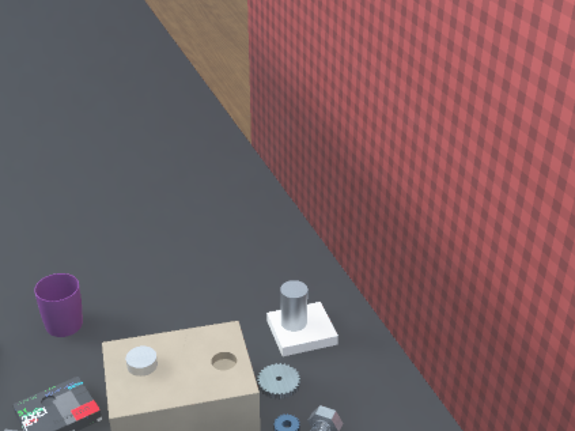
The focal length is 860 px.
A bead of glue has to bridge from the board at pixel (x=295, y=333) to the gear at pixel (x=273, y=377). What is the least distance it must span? about 1.9 cm
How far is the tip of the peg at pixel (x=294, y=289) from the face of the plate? about 5.3 cm
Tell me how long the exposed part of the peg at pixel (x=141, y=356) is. about 1.2 cm
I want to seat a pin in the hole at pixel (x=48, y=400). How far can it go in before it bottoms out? about 0.4 cm
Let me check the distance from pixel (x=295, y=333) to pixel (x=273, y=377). about 7.0 cm
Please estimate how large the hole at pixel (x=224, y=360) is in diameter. about 2.8 cm
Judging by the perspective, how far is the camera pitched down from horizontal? about 35°
